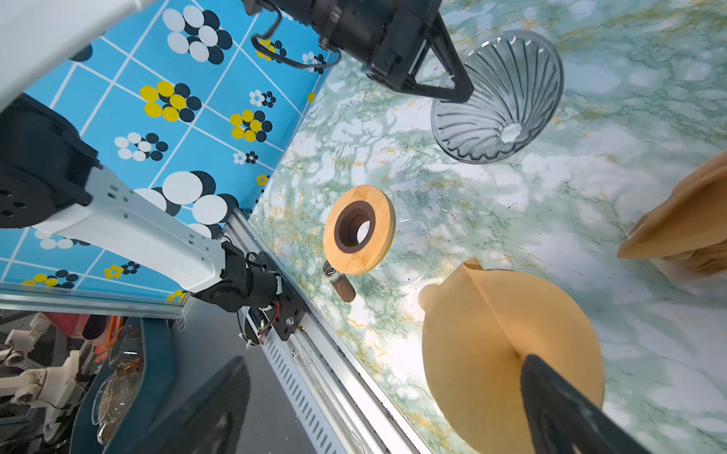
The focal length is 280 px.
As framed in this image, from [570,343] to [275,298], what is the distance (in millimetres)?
488

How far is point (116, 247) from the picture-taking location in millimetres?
349

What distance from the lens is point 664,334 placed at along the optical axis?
0.226 metres

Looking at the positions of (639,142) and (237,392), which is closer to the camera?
(237,392)

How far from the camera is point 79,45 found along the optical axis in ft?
0.669

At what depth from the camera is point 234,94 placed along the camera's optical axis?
669 millimetres

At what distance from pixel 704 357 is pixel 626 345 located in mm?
49

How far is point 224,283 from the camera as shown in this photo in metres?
0.455

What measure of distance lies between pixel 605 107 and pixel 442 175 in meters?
0.206

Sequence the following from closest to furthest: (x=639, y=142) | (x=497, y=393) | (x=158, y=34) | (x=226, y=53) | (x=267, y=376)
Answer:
(x=497, y=393), (x=639, y=142), (x=267, y=376), (x=158, y=34), (x=226, y=53)

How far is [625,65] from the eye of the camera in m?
0.295

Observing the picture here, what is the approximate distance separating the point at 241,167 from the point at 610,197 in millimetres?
761

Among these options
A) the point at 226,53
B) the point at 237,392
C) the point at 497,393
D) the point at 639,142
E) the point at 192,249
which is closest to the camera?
the point at 237,392

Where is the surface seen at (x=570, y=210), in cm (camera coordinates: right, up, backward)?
(23.4, 1.8, -29.4)

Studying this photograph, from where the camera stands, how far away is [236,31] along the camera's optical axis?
0.617 meters

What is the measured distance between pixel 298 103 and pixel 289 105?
0.025m

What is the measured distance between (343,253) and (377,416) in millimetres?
212

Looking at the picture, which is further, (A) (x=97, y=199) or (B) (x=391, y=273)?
(B) (x=391, y=273)

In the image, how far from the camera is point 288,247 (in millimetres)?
592

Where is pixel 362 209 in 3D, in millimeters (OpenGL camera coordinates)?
(1, 20, -324)

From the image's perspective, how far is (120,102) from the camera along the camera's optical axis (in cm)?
56.6

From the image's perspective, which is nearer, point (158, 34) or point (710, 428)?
point (710, 428)

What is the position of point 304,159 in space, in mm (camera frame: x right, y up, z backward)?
(-132, 149, -649)
